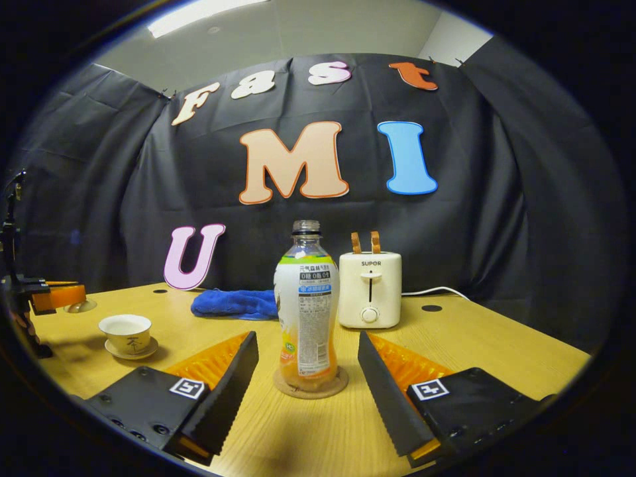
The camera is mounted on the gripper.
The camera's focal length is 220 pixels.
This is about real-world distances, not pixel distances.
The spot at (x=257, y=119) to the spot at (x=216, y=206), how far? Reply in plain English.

distance from the spot at (x=257, y=119) to the spot at (x=216, y=206) is roughly 371 millimetres

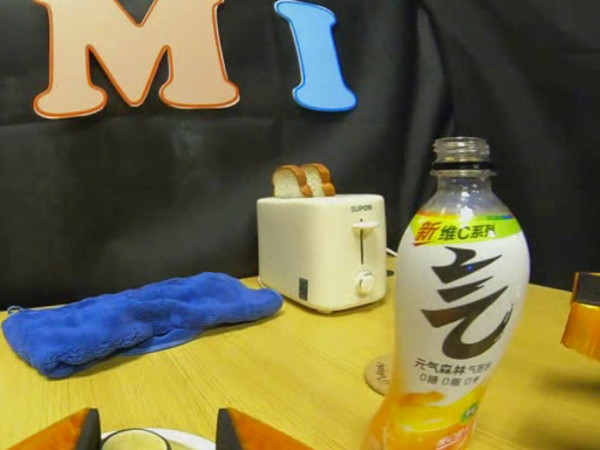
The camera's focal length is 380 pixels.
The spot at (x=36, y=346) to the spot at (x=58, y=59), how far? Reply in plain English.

distance from the spot at (x=36, y=346) to the spot at (x=58, y=59) is roughly 501 millimetres

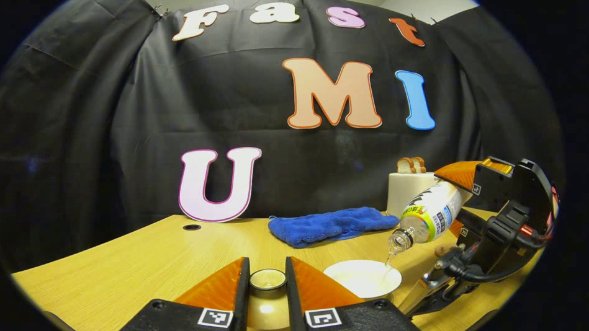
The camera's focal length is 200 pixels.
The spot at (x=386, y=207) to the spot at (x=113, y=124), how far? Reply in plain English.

distance from the spot at (x=386, y=207) to the spot at (x=113, y=124) is roughly 1058 millimetres

